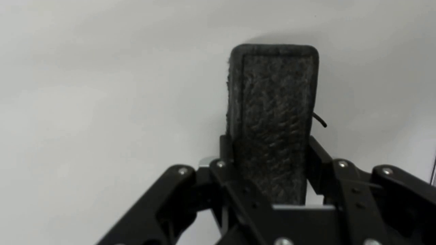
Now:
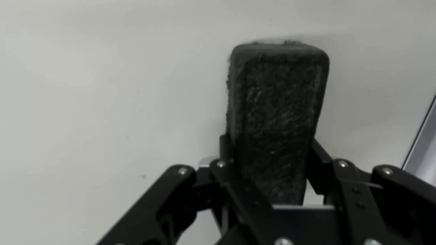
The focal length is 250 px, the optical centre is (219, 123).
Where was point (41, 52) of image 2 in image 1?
[137, 75]
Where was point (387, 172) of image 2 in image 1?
on the gripper
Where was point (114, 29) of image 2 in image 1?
[193, 46]
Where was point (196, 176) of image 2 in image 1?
on the gripper
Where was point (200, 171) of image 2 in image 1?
on the gripper
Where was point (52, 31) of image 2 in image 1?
[145, 56]
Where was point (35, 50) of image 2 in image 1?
[133, 74]
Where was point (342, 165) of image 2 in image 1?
on the gripper
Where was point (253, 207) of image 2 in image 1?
on the gripper
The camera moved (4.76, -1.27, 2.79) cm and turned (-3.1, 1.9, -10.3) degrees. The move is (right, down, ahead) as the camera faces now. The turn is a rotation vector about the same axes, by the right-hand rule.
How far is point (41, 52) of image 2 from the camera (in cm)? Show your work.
Same point in image 1: (137, 75)
Lens distortion: small
With the camera's turn undone = (137, 75) rotated by (3.1, -1.9, 10.3) degrees = (138, 45)
Disparity in x = 138 - 41 = 97 px
Pixels from centre = 138 - 219 = -81 px
Depth = (focal length · move right - pixels from centre · move ahead) / disparity = (250 · 4.76 - (-81) · 2.79) / 97 = (1190 - (-225.99)) / 97 = 1415.99 / 97 = 14.6 cm
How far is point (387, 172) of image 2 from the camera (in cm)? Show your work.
Same point in image 1: it moves with the camera, so can't triangulate
Depth ≈ 11.5 cm
